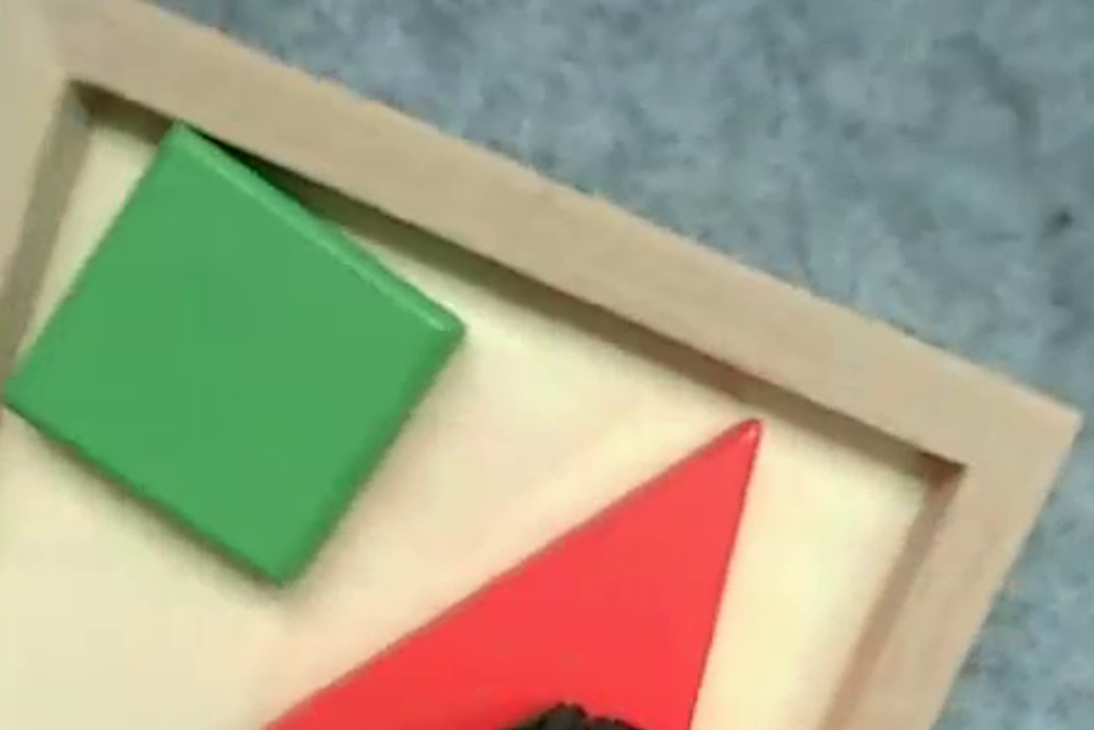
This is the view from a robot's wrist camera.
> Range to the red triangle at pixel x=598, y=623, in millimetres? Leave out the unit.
121
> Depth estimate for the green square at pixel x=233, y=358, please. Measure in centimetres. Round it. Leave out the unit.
12
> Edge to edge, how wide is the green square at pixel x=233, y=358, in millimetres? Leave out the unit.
35
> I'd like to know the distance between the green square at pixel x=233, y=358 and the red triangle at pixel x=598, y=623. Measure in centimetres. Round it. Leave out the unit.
5
